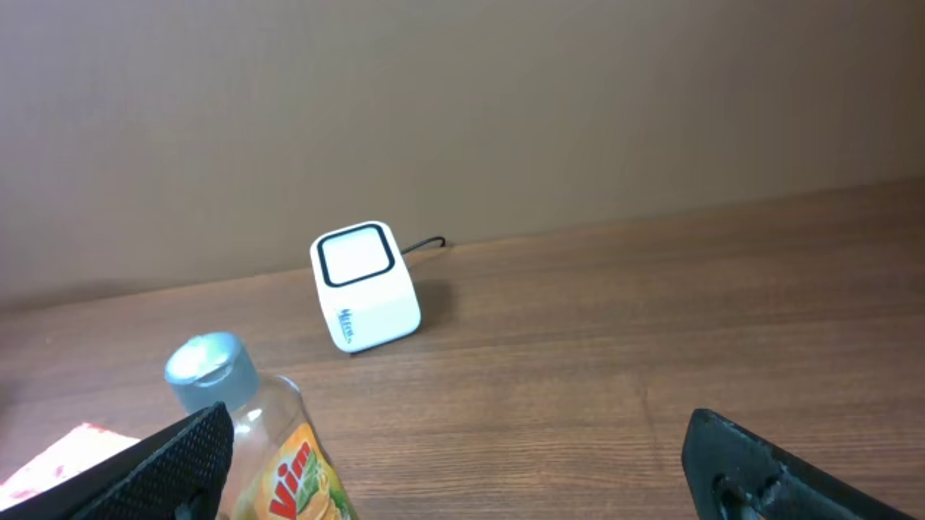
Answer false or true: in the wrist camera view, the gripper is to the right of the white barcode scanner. true
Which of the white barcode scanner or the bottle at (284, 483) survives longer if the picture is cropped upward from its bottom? the white barcode scanner
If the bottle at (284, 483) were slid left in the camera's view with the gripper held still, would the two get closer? no
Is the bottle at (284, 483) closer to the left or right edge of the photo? left
